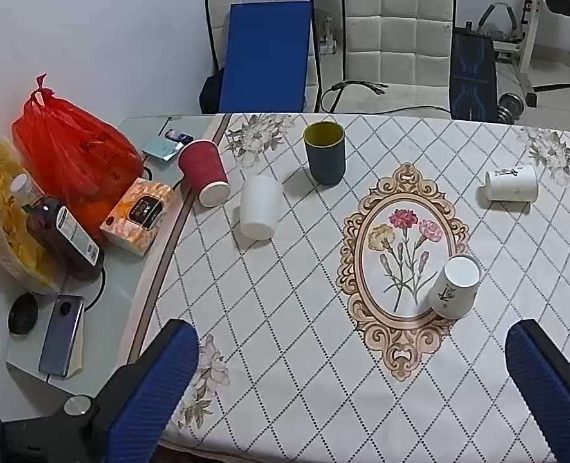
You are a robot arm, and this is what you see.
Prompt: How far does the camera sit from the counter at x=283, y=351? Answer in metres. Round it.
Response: approx. 0.57 metres

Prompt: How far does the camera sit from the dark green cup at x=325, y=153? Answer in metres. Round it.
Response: approx. 0.67 metres

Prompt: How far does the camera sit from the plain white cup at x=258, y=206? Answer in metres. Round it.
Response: approx. 0.67 metres

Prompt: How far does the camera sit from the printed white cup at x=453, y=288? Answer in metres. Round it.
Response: approx. 0.50 metres

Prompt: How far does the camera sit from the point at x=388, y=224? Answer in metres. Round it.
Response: approx. 0.67 metres

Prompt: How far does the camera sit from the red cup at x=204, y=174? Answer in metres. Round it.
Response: approx. 0.73 metres

